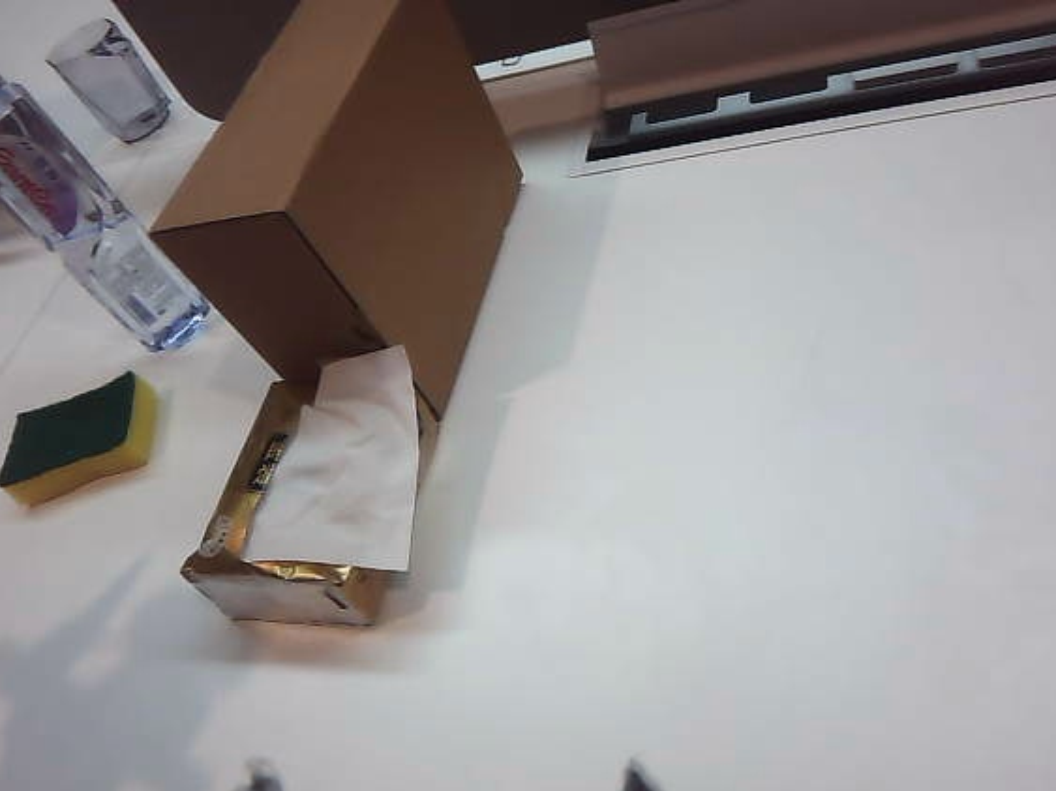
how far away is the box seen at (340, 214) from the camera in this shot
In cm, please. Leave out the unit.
44.9
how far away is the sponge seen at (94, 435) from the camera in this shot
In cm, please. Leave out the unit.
61.0
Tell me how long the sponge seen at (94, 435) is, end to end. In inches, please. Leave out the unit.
4.6
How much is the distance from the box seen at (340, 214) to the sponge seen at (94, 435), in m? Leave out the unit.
0.289
